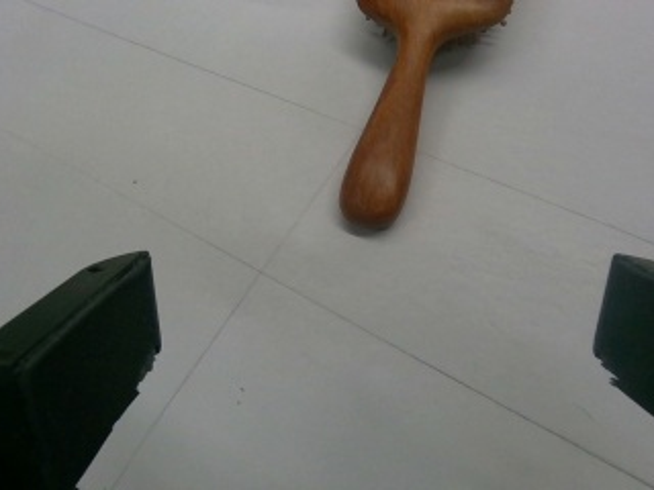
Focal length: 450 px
| the spot at pixel <452, 454> observed depth (m) | 0.162 |
| the spot at pixel <13, 101> depth (from camera) (m) | 0.277 |
| the spot at pixel <438, 217> depth value (m) | 0.205 |
| distance camera to the spot at pixel <7, 156> (m) | 0.256 |
